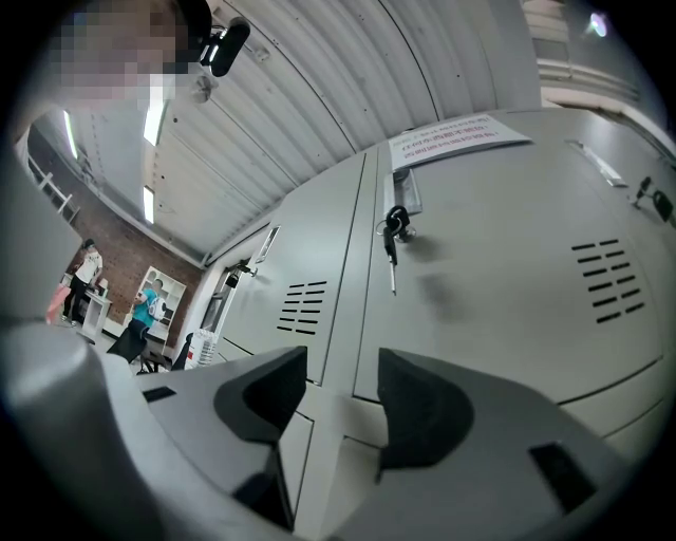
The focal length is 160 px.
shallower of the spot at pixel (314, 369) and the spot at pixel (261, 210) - The spot at pixel (314, 369)
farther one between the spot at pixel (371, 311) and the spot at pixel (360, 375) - The spot at pixel (371, 311)
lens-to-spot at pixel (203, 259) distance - 3550 millimeters
